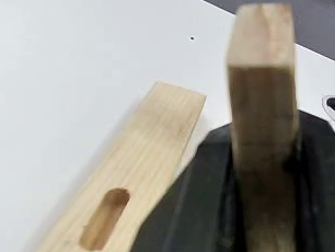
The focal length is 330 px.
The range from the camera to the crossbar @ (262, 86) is 2.3 inches.
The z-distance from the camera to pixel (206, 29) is 15.5 inches.
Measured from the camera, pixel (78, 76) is 11.2 inches away.
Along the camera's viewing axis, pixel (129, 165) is 7.8 inches out.
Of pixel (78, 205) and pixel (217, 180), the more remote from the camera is pixel (78, 205).
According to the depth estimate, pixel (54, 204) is 7.9 inches from the camera.
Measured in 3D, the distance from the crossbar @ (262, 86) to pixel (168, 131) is 6.5 inches.
